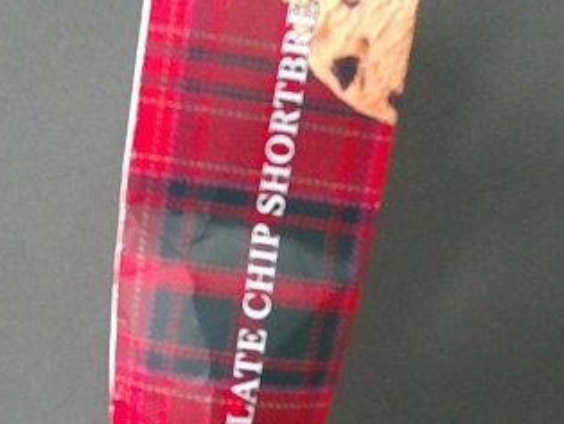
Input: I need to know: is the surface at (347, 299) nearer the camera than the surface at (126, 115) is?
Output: yes
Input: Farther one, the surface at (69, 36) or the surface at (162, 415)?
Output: the surface at (69, 36)
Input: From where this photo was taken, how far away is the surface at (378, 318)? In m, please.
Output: 0.197 m
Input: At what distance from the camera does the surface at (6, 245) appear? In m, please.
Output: 0.182 m
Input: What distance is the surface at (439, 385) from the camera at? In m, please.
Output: 0.201 m
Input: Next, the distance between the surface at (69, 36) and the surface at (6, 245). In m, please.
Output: 0.057 m
